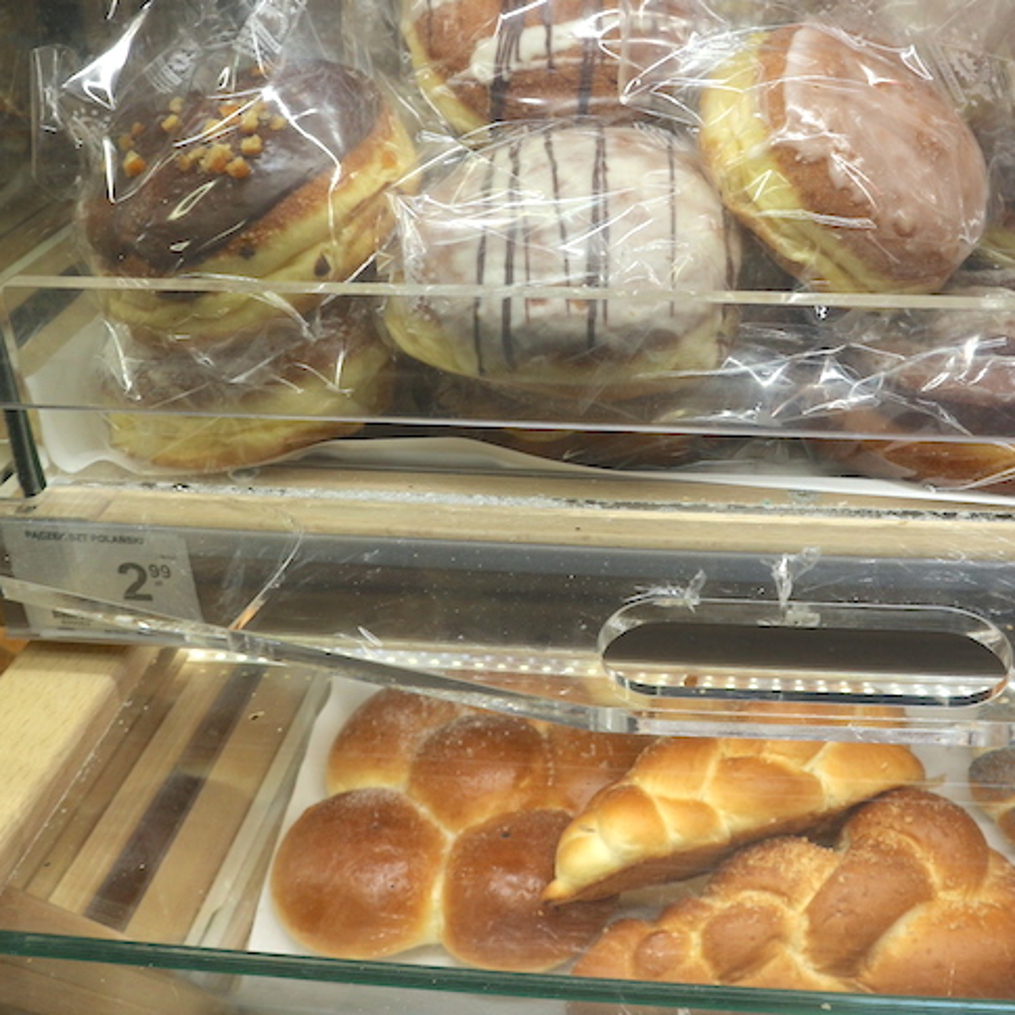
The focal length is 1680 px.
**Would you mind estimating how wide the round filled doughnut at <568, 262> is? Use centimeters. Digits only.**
9.2

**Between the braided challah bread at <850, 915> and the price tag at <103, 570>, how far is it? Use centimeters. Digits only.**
24.1

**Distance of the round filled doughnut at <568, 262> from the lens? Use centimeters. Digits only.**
44.4

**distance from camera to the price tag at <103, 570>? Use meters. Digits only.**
0.483

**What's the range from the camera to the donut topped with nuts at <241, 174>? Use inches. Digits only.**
17.8

